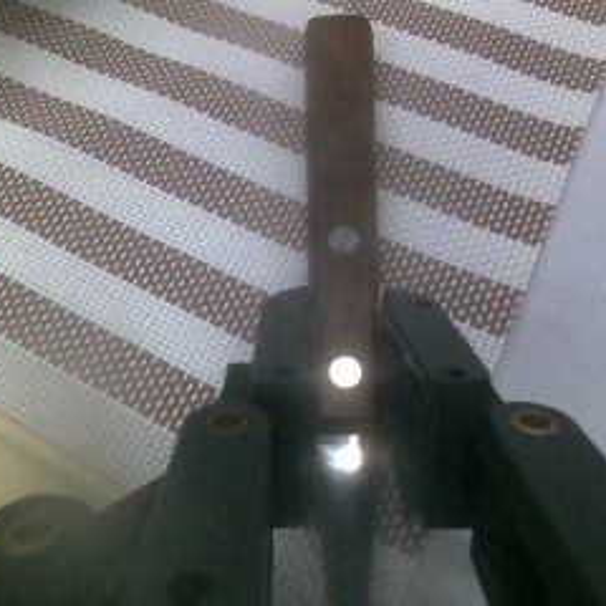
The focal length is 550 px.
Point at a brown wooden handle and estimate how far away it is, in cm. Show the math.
Location: (339, 132)
Endpoints: (308, 224), (373, 222)
Apparent size = sqrt((373 - 308)**2 + (224 - 222)**2) = 65 px
Real size ~ 1.1 cm
Distance from the camera = focal length * real size / apparent size = 550 * 1.1 / 65 = 9.3 cm
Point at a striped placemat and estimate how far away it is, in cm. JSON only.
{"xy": [36, 162], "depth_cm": 12.8}
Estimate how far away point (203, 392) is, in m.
0.11
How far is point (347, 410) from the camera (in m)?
0.08
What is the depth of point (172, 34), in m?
0.14
